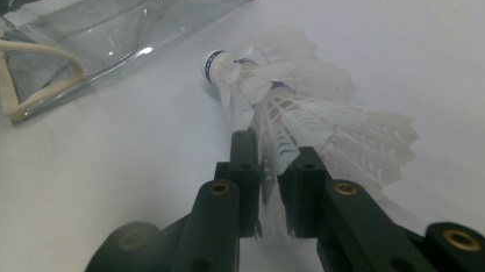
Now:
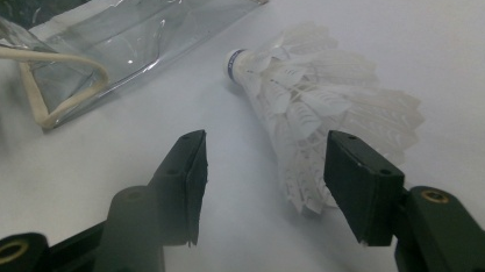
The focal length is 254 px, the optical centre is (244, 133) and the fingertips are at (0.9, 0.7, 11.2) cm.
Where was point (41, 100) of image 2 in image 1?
[12, 90]
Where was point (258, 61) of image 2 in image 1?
[229, 70]
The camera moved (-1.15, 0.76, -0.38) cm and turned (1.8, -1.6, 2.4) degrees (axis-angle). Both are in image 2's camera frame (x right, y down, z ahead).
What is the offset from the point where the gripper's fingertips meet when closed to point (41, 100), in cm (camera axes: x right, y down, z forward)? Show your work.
Same point in image 1: (12, 90)
Lens distortion: small
With the camera's turn undone = (12, 90) rotated by (-1.8, 1.6, -2.4) degrees = (24, 108)
Disparity in x = 24 - 41 = -17 px
Pixels from centre = 24 - 244 = -220 px
Depth = (focal length * move right - pixels from centre * move ahead) / disparity = (254 * (-1.15) - (-220) * (-0.38)) / (-17) = (-292.1 - 83.6) / (-17) = -375.7 / (-17) = 22.1 cm
Right of the camera: about -17.9 cm
Down from the camera: about -2.9 cm
Offset = (right, down, depth) - fingertips = (-17.9, -2.9, 22.1) - (0.9, 0.7, 11.2) = (-18.8, -3.6, 10.9) cm
Between the fingers? no
